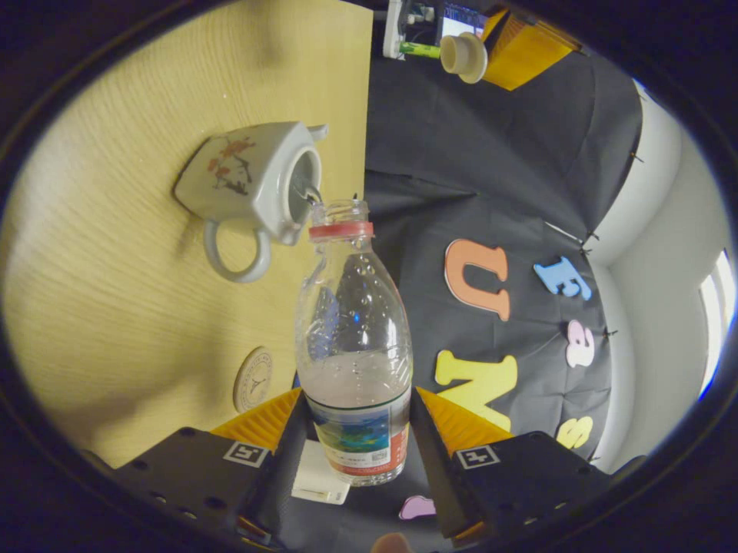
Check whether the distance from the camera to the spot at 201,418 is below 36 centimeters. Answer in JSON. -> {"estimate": true}
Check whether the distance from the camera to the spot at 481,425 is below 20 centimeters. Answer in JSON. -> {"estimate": true}
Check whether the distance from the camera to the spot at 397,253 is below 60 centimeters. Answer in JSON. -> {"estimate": false}
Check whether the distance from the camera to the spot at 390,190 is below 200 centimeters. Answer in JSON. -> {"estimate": true}
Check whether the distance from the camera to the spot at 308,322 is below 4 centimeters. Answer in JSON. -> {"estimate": false}
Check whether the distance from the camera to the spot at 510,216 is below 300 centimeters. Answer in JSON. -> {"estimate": true}
